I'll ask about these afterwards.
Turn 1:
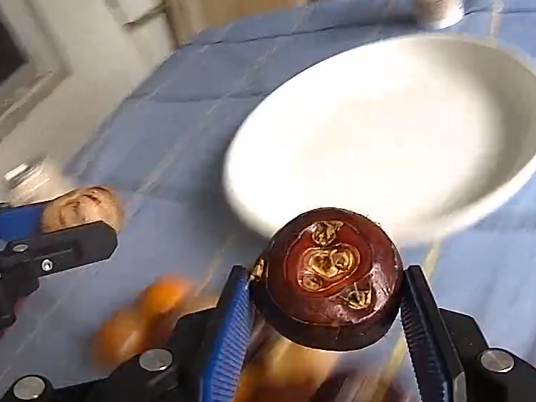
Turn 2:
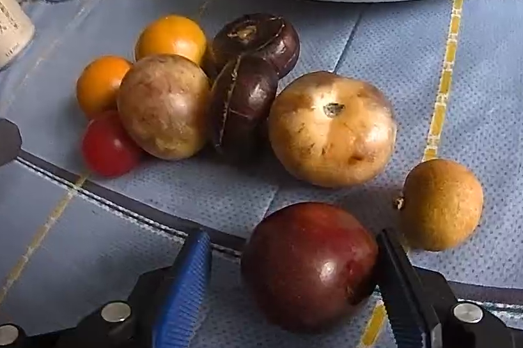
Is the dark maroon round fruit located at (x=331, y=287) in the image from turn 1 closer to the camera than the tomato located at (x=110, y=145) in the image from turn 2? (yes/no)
yes
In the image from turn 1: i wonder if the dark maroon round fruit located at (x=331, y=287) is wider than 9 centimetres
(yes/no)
no
